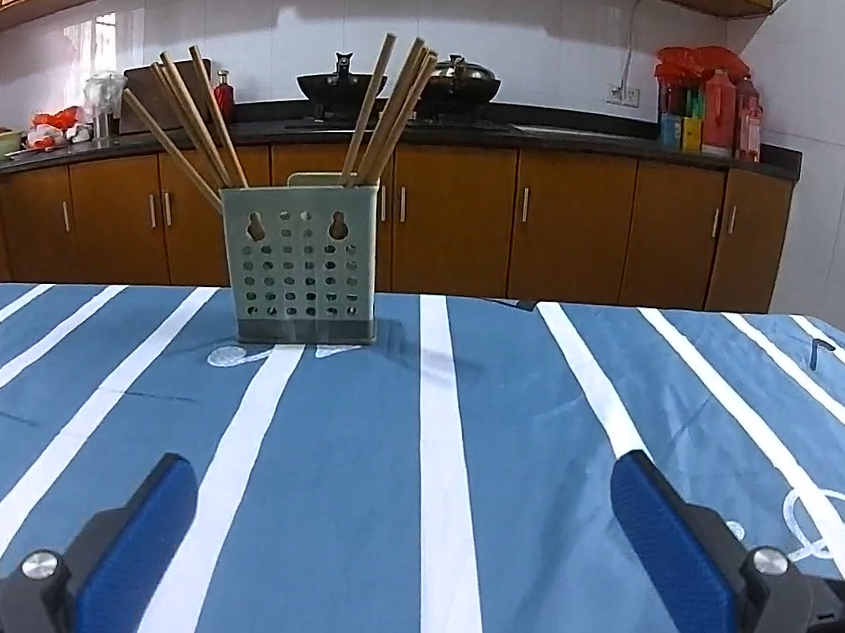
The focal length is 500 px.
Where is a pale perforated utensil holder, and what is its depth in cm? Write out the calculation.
Pixel: (300, 242)
Edge pixels: (227, 257), (374, 259)
Apparent size = sqrt((374 - 227)**2 + (259 - 257)**2) = 147 px
True size ~ 12.6 cm
Depth = focal length * true size / apparent size = 500 * 12.6 / 147 = 42.9 cm
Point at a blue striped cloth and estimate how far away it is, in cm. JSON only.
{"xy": [405, 625], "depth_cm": 19.3}
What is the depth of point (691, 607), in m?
0.070
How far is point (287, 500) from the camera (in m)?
0.263
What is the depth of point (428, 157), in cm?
142.5
